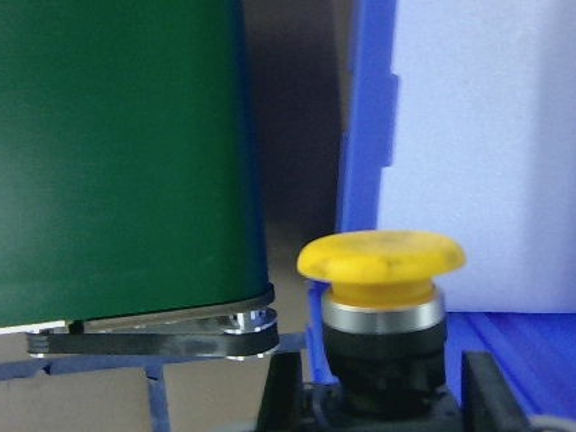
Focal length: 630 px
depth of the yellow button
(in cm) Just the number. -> 14.7
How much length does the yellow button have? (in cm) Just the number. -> 3.7
